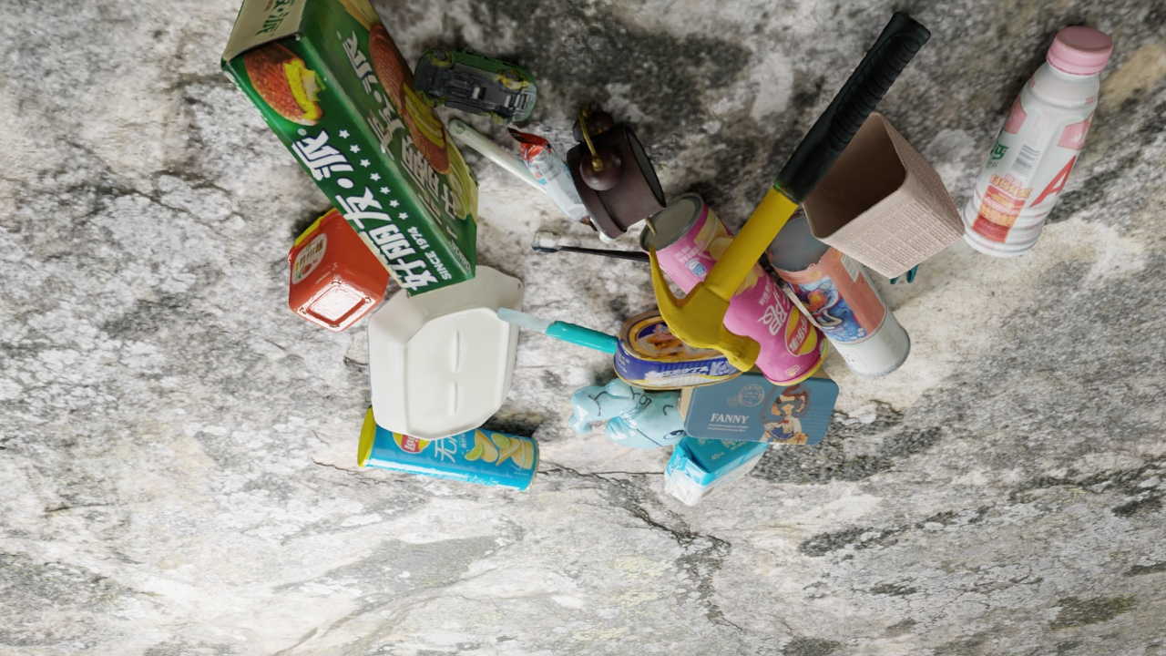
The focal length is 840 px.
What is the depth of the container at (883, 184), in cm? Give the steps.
Endpoints: (855, 134), (958, 239)
Physical size ~ 12.6 cm
Apparent size = sqrt((958 - 855)**2 + (239 - 134)**2) = 147 px
Distance = focal length * physical size / apparent size = 840 * 12.6 / 147 = 72.0 cm
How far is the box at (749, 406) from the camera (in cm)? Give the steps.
Endpoints: (678, 406), (833, 406)
Physical size ~ 17.5 cm
Apparent size = 833 - 678 = 155 px
Distance = focal length * physical size / apparent size = 840 * 17.5 / 155 = 94.8 cm
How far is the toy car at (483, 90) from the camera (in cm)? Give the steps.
Endpoints: (415, 66), (535, 102)
Physical size ~ 9.4 cm
Apparent size = sqrt((535 - 415)**2 + (102 - 66)**2) = 125 px
Distance = focal length * physical size / apparent size = 840 * 9.4 / 125 = 63.2 cm
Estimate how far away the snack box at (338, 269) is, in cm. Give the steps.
Endpoints: (297, 237), (363, 318)
Physical size ~ 9.3 cm
Apparent size = sqrt((363 - 297)**2 + (318 - 237)**2) = 104 px
Distance = focal length * physical size / apparent size = 840 * 9.3 / 104 = 75.1 cm
